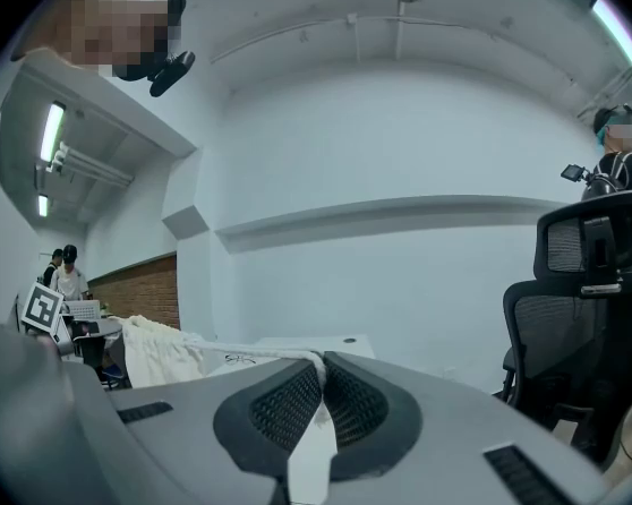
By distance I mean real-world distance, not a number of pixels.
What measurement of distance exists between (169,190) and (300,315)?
1423 mm

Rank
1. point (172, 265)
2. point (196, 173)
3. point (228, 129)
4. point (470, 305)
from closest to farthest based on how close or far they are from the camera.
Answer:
point (470, 305) < point (196, 173) < point (228, 129) < point (172, 265)

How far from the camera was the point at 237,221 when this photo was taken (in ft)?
3.646

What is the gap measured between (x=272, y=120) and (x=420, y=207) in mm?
1297

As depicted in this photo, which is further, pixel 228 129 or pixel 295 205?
pixel 228 129

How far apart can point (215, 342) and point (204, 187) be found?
1.092 meters

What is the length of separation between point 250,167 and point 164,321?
1790 mm

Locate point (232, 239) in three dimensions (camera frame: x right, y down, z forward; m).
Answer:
(-0.649, -0.108, 1.272)

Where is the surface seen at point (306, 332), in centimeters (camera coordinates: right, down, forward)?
(-6.5, 51.7, 103.9)

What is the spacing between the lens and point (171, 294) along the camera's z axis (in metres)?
1.422

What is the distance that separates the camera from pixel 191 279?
3.632 feet

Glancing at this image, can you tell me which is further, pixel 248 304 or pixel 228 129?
pixel 228 129

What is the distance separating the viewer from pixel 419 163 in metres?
0.889

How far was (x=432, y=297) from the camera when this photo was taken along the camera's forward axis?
0.892 meters

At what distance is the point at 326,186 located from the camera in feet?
3.274

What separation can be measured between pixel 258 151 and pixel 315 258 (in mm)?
911

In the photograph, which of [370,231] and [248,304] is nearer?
[370,231]

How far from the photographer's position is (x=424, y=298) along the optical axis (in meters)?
0.903

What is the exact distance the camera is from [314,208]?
998 millimetres

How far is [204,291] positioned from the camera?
3.481ft

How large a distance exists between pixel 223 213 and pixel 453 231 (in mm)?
1560

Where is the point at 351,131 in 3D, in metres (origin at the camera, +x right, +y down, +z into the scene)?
(0.232, -0.815, 1.024)

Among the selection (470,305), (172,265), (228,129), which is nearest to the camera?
(470,305)
